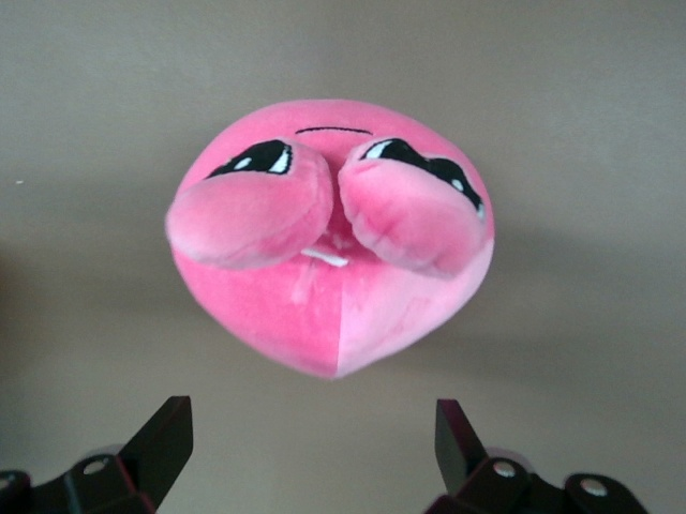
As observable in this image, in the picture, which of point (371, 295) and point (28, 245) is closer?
point (371, 295)

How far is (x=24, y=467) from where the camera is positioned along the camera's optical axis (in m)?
0.389

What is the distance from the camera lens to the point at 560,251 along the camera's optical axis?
0.307 metres

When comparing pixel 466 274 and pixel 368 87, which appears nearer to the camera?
pixel 466 274

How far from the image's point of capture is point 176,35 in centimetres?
28.5

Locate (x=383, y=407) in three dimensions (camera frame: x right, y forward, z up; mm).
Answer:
(32, 349, -126)

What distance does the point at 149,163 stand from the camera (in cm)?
30.8

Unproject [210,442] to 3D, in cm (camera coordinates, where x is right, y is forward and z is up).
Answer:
(-12.1, 36.9, -16.5)

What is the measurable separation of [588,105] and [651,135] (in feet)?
0.160

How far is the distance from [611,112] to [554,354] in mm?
184

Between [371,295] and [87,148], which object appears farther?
[87,148]

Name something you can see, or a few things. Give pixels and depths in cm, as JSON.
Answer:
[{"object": "toy", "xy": [333, 237], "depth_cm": 16.5}]

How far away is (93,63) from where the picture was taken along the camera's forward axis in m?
0.293

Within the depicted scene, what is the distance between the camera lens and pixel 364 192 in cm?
13.5

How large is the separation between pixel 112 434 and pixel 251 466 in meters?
0.130

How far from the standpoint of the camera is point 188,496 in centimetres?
38.6

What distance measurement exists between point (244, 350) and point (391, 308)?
0.637 ft

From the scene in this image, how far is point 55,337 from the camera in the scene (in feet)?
1.151
